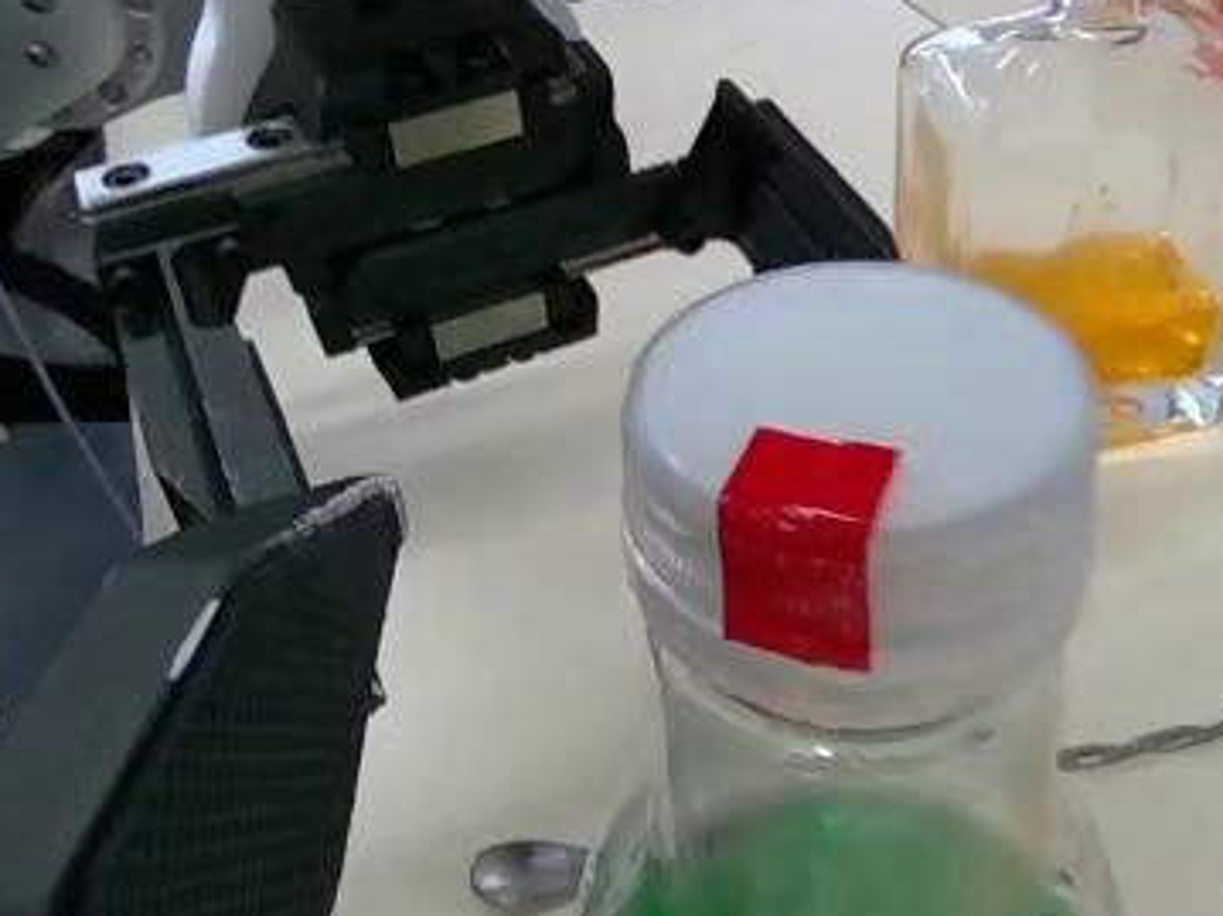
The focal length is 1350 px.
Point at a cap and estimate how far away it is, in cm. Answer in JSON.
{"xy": [863, 478], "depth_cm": 9.3}
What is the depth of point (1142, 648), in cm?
33.9
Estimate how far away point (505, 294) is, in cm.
21.1
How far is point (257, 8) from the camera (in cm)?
19.4
